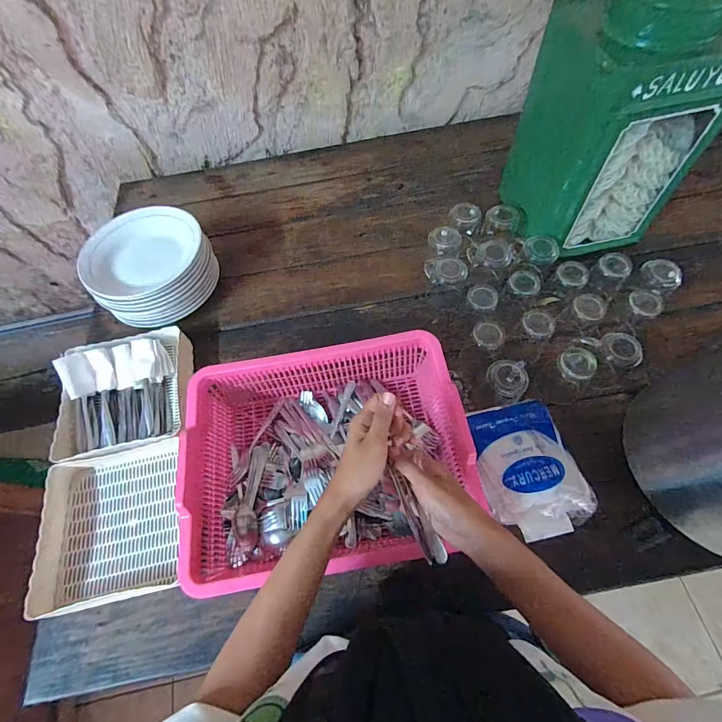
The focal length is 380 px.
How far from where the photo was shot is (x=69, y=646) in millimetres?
539

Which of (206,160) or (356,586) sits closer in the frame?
(356,586)

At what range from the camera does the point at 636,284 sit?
0.69m

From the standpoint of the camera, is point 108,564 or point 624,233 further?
point 624,233

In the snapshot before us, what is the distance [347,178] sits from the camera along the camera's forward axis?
95.2cm

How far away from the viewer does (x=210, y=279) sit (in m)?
0.77

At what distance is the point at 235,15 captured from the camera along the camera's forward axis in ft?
2.48

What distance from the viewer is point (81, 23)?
2.389 ft

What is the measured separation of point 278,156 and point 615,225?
0.86 metres

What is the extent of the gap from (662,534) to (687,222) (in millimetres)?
705

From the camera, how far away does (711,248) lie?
0.73 m

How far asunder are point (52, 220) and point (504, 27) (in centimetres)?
130.8

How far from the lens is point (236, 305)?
77.5cm

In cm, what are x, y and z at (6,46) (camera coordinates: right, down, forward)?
(-69.7, -62.0, 74.5)

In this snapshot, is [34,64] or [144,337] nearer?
[144,337]

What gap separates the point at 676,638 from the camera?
1.03 meters

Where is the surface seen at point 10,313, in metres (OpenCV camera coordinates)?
(-1.275, -0.174, 1.377)

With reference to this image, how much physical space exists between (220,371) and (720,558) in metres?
0.71

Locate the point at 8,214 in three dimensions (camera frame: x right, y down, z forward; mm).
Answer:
(-1001, -416, 1074)

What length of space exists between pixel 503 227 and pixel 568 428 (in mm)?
405

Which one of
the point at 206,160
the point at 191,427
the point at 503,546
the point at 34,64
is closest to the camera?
the point at 503,546

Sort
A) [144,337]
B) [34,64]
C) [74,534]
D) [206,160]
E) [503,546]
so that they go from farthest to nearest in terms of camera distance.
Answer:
[206,160] → [34,64] → [144,337] → [74,534] → [503,546]

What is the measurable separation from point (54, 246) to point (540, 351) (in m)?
1.42
